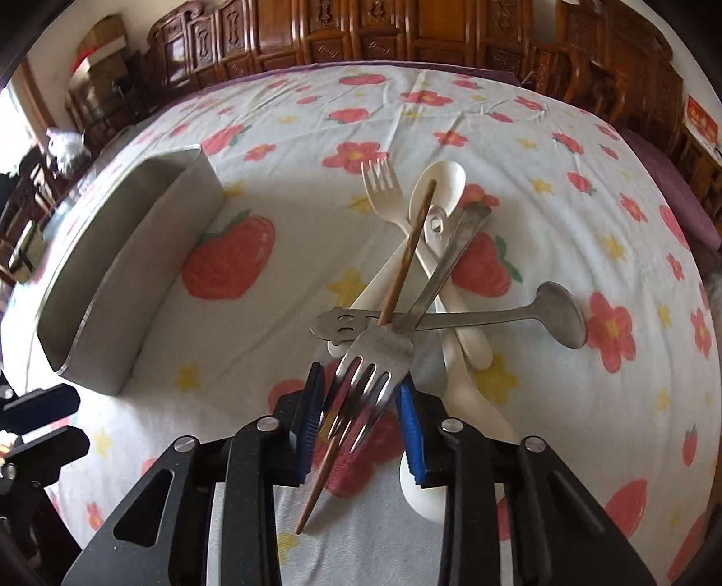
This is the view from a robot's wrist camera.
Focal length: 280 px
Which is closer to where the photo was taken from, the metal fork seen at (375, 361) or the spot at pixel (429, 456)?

the spot at pixel (429, 456)

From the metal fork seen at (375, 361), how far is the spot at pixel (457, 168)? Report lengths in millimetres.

roughly 147 mm

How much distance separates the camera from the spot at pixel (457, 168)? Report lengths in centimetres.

roughly 17.1 cm

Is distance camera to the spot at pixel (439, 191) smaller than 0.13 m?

no

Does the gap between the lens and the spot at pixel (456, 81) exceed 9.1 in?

yes

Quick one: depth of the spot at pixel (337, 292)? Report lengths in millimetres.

roughly 157 mm

